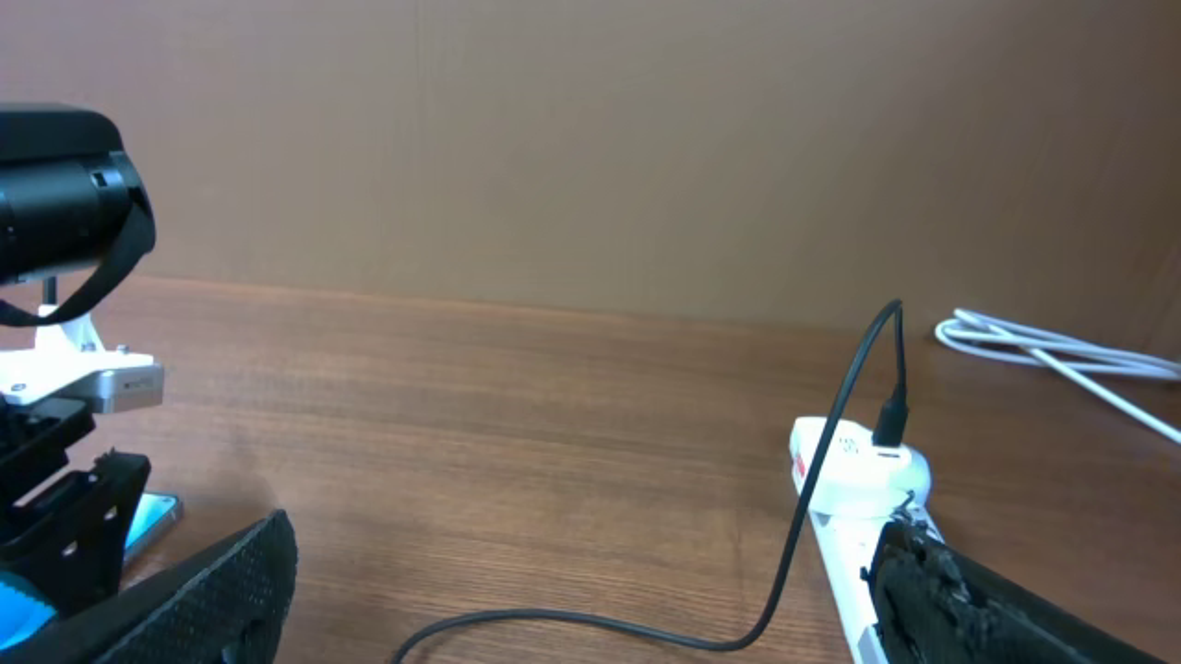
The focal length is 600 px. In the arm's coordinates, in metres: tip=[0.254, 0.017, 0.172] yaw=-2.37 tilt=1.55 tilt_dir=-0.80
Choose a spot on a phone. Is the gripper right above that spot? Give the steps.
Phone: pixel (157, 513)
Going straight down, the gripper lands: below the picture
Error right in the picture ≈ -0.232 m
Error up in the picture ≈ 0.183 m
Picture right, in the arm's axes = (cos(yaw), sin(yaw)) = (cos(-2.37), sin(-2.37)) = (-0.717, -0.697)
Picture up, in the arm's axes = (-sin(yaw), cos(yaw)) = (0.697, -0.717)
Move = error right * picture right + error up * picture up = -0.232 * (-0.717, -0.697) + 0.183 * (0.697, -0.717) = (0.294, 0.030) m
Goal = tip + move = (0.254, 0.017) + (0.294, 0.030) = (0.548, 0.047) m
Distance to move = sqrt(0.294^2 + 0.030^2) = 0.296 m
Lined up (within 0.02 m)? 0.296 >= 0.02, so no
